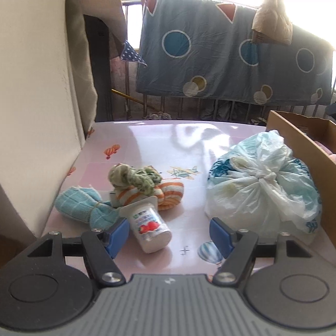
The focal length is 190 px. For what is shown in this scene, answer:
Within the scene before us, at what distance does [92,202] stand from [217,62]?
1.382 m

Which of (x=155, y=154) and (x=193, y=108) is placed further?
(x=193, y=108)

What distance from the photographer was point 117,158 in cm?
47.8

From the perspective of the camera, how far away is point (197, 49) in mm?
1228

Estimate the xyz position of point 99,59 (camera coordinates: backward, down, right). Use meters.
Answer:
(-0.681, -0.458, -0.286)

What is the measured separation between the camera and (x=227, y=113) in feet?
5.180

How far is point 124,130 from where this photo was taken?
0.582 m

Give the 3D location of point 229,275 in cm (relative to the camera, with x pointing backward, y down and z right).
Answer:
(-6.0, 3.9, 2.2)

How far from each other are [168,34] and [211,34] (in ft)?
1.021

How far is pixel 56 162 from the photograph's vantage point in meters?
0.384

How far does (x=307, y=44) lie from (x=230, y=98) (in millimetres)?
902

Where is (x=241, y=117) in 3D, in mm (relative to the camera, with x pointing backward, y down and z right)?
(-1604, -452, 653)

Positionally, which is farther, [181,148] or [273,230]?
[181,148]

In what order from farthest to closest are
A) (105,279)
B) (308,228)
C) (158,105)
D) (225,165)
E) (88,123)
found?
1. (158,105)
2. (88,123)
3. (225,165)
4. (308,228)
5. (105,279)

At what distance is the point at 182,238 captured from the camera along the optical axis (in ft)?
0.978

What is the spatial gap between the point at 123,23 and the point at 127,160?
0.448 metres

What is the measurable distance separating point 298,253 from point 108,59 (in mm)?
967

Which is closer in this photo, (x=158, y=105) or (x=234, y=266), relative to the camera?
(x=234, y=266)

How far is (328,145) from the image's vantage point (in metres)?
0.501

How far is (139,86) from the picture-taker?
4.645ft

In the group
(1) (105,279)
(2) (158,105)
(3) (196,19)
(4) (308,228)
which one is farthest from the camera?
(2) (158,105)

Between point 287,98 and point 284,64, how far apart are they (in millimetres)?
310

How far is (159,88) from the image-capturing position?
4.681 feet
